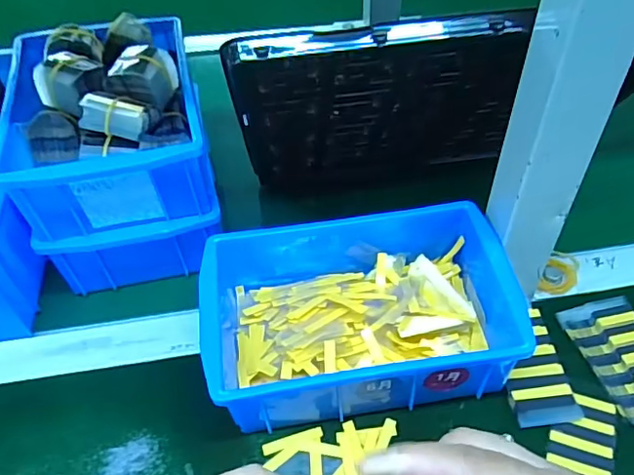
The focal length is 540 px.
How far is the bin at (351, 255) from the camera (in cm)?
37.8
